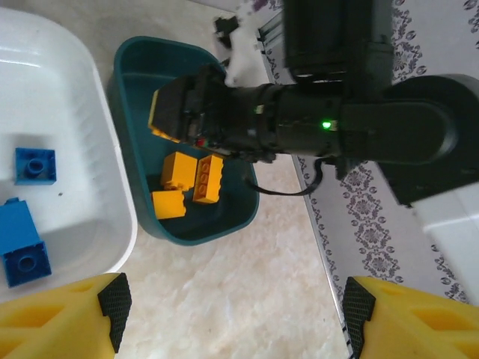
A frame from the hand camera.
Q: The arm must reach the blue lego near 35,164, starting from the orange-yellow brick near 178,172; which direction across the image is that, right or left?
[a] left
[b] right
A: a
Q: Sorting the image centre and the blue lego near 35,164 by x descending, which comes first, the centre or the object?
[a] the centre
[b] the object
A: a
